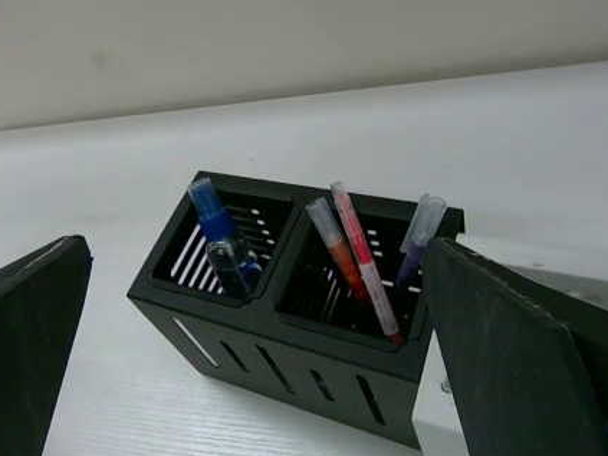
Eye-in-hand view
Teleop check — nudging the hand 97mm forward, would it still be short of the black organizer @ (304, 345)?
A) No B) Yes
A
What lateral offset separates the black organizer from the gripper's fingertips?
A) 27mm left B) 27mm right
B
Is the blue-capped bottle @ (230, 252) on the left or right of the gripper as seen in the photo?
A) right B) left
B
Along the approach direction, how far is the blue-capped bottle @ (230, 252) past the fingertips?
A) 60mm B) 131mm
B
